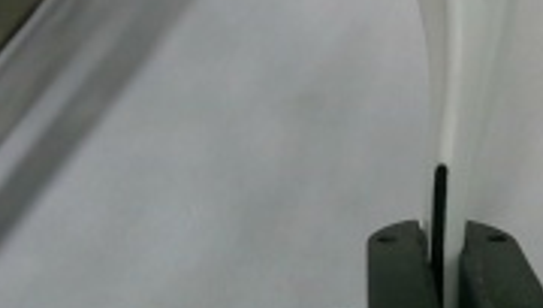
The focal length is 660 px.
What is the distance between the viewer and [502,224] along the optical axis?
0.437ft

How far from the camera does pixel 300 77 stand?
0.145 metres

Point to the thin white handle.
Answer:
[469, 16]

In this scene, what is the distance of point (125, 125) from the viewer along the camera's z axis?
147 millimetres

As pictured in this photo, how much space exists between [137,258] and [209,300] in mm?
17

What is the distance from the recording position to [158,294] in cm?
13.8

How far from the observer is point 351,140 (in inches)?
5.55

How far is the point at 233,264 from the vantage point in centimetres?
13.7

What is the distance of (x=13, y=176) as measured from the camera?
146 mm

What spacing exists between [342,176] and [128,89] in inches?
1.94

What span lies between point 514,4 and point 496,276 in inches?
3.19

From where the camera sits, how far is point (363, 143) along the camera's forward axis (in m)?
0.140

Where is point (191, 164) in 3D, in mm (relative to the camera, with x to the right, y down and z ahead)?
(-16, 3, 143)

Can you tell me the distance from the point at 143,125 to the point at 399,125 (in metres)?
0.054

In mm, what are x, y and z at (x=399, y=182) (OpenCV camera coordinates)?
(27, 6, 138)
